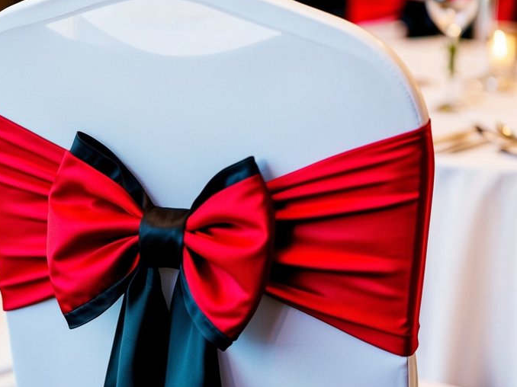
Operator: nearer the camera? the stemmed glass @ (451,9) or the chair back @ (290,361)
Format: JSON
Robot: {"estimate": "chair back"}
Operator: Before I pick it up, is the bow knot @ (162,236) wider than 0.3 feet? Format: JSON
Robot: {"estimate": false}
